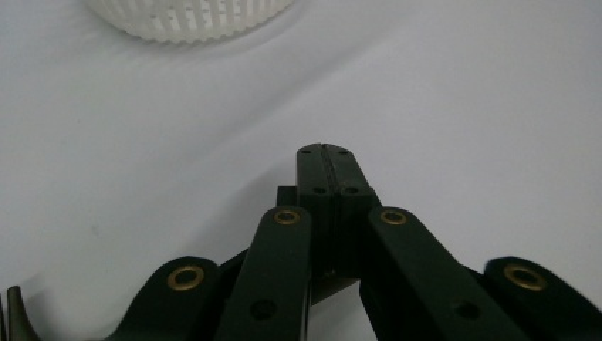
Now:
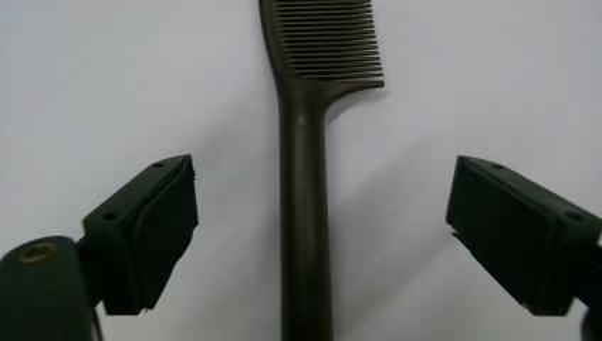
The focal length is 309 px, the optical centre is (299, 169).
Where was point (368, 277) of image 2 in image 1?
out of view
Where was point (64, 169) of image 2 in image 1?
out of view
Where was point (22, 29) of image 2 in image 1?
out of view
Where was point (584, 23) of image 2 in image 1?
[455, 220]
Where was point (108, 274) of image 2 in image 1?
on the gripper
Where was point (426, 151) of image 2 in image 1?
out of view
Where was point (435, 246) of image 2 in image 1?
out of view
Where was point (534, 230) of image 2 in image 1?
on the gripper
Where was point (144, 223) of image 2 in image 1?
on the gripper
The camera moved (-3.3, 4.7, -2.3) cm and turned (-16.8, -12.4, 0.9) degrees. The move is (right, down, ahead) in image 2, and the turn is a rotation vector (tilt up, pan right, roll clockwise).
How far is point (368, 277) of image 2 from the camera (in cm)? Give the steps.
Same point in image 1: out of view, so can't triangulate
Depth by eye ≈ 12.0 cm
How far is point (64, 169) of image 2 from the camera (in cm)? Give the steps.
Same point in image 1: out of view, so can't triangulate
Depth by eye ≈ 13.9 cm
